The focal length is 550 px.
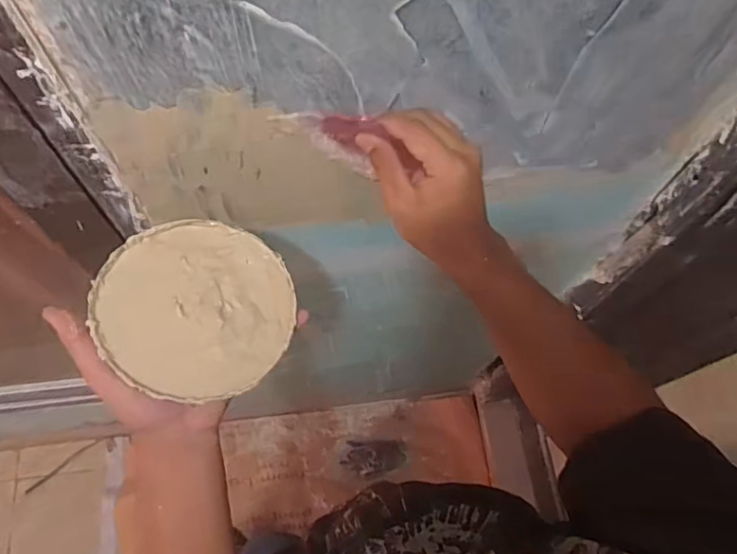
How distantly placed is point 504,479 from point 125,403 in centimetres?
124.8

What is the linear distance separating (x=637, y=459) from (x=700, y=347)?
0.326 m

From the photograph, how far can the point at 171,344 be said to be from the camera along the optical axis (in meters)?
0.409

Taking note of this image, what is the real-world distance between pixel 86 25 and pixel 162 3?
53 millimetres

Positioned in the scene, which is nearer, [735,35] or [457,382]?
[735,35]

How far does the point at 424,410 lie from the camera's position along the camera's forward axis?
58.55 inches

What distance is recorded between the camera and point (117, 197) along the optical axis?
52.6cm

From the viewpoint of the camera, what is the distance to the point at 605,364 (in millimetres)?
471

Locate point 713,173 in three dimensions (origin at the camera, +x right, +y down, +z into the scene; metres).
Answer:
(0.348, -0.104, 0.554)

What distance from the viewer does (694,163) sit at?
0.577 m

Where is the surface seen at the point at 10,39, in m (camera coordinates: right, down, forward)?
(-0.231, -0.154, 0.355)

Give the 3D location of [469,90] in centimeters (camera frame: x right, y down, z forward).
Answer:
(8.3, -15.3, 45.0)

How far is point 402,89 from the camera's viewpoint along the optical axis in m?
0.438

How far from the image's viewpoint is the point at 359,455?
1460 mm

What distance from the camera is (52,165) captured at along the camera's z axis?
485 millimetres

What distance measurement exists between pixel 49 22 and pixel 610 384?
0.493 metres

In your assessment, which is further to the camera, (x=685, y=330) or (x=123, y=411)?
(x=685, y=330)

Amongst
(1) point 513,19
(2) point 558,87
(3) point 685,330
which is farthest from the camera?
(3) point 685,330

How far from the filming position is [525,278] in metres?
0.453

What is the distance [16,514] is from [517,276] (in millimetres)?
1463

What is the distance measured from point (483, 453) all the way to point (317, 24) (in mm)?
1301

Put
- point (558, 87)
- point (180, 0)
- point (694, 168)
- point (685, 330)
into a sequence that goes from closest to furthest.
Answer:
point (180, 0)
point (558, 87)
point (694, 168)
point (685, 330)
